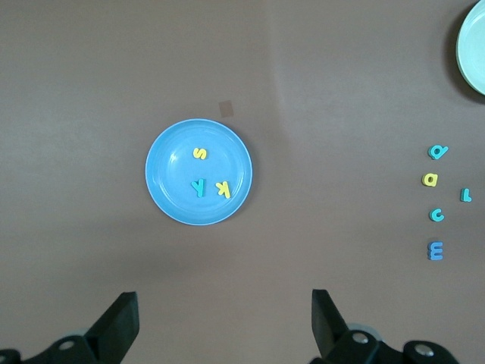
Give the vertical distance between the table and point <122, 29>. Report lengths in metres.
~0.000 m
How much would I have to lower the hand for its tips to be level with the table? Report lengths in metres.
~0.411 m
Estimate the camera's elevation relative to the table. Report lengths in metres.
~0.568 m
